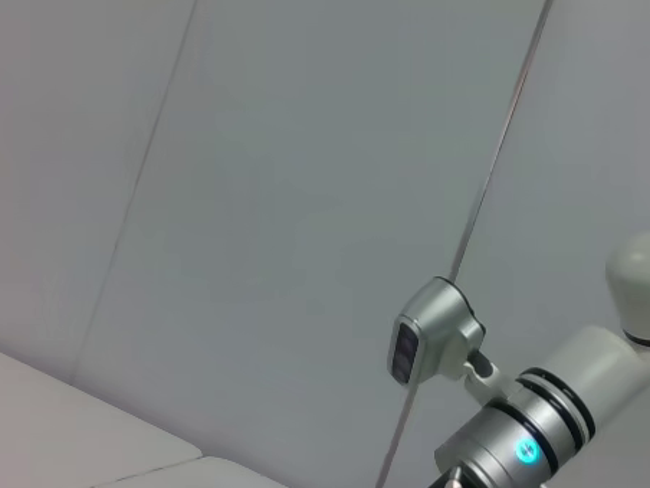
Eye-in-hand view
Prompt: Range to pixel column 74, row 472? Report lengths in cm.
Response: about 71.0 cm

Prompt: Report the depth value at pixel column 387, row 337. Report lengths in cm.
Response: about 85.3 cm

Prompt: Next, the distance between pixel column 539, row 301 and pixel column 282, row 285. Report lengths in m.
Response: about 0.252 m

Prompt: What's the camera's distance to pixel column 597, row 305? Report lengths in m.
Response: about 0.800 m

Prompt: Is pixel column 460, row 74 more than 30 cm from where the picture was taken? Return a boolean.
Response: true

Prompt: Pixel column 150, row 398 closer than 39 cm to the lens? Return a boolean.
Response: false

